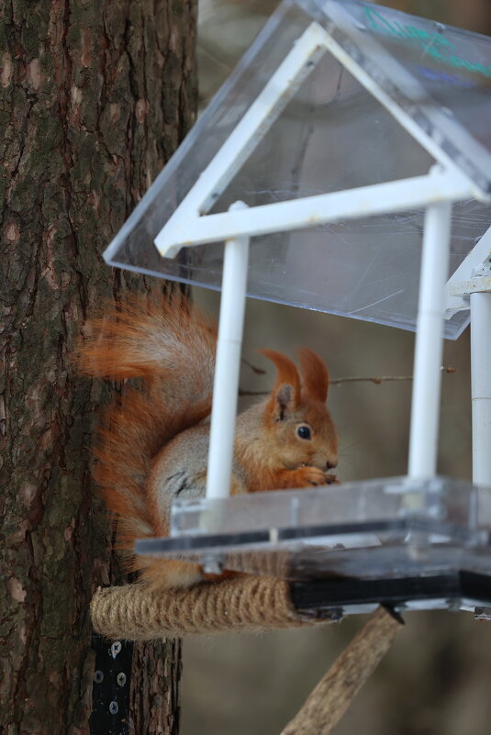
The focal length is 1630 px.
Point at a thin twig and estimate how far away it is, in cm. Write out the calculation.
Location: (352, 380)
Endpoints: (239, 395), (455, 369)
Apparent span = √((455 − 239)² + (395 − 369)²) = 218 px
Physical span ≈ 16.6 cm
Depth = focal length × physical span / apparent span = 1630 × 16.6 / 218 = 124.1 cm
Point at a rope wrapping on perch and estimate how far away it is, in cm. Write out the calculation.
Location: (195, 608)
Endpoints: (93, 614), (328, 619)
Apparent span = √((328 − 93)² + (619 − 614)²) = 235 px
Physical span ≈ 14.5 cm
Depth = focal length × physical span / apparent span = 1630 × 14.5 / 235 = 100.6 cm
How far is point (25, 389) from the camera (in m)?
1.091
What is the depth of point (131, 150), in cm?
118.3
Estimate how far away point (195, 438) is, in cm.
104.8
